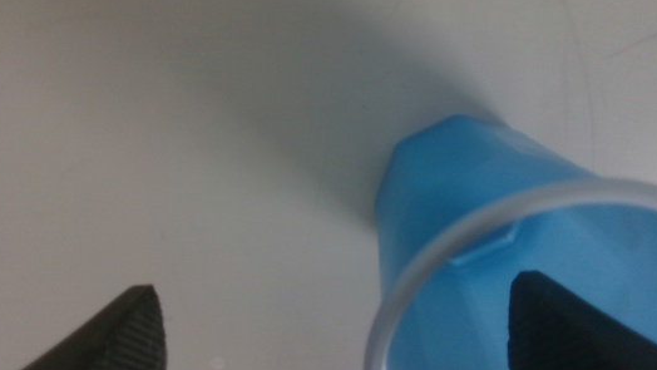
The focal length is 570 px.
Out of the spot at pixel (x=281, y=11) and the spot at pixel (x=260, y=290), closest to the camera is the spot at pixel (x=281, y=11).
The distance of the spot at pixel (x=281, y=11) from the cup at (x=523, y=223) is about 9.7 centimetres.
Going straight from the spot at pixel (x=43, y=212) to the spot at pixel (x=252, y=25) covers 8.3 centimetres.
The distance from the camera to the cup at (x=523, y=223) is 17.6 centimetres.
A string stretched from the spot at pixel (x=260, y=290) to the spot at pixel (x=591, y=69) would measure 11.9 centimetres.
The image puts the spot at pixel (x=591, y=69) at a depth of 16.2 centimetres.
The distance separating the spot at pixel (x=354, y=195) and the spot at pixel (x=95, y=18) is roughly 8.6 centimetres.
